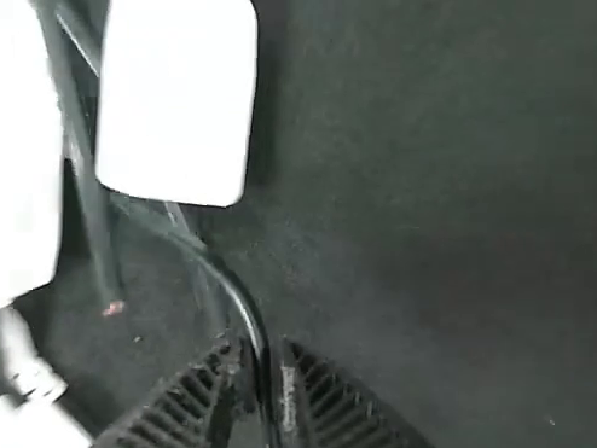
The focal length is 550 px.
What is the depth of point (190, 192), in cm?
13.9
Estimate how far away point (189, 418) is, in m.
0.102
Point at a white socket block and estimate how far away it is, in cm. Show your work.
Pixel: (177, 97)
Edge pixels: (99, 92), (252, 105)
Size in pixels = sqrt((252 - 99)^2 + (105 - 92)^2) = 154 px
Actual size: about 3.8 cm
Distance = focal length * actual size / size in pixels = 550 * 3.8 / 154 = 13.6 cm
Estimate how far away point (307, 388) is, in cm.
11.4
